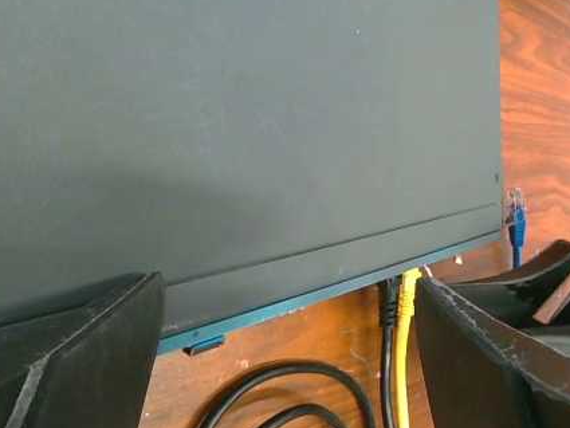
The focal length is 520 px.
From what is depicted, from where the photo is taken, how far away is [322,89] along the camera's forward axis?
0.640 feet

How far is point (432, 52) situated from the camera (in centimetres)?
23.8

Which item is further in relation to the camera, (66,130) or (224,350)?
(224,350)

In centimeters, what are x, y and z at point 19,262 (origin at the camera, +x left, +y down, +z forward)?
(6.5, 1.2, 13.2)

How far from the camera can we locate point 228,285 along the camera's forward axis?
17.2cm

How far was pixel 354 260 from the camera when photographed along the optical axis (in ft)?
0.69

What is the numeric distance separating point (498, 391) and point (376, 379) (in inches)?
8.69

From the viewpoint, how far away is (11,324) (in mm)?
132

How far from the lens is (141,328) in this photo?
0.432ft

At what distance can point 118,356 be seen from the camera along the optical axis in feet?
0.38

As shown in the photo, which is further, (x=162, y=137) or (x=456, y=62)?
(x=456, y=62)

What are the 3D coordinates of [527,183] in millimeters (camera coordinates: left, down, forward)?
(-192, -24, 400)

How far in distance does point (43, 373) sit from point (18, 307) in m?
0.06

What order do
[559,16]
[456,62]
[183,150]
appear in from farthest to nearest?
[559,16], [456,62], [183,150]

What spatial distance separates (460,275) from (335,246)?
17.5cm

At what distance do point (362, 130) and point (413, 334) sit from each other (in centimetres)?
14.8

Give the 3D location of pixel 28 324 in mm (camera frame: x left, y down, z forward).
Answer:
(64, 27, 134)

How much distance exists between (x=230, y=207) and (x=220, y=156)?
1.7 cm

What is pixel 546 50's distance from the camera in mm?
410

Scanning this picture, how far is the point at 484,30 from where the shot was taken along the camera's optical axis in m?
0.27

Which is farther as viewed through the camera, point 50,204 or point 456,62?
point 456,62

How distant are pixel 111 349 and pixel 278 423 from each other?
0.13m

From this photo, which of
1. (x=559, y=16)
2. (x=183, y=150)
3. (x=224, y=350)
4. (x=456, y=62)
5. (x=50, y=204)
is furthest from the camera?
(x=559, y=16)
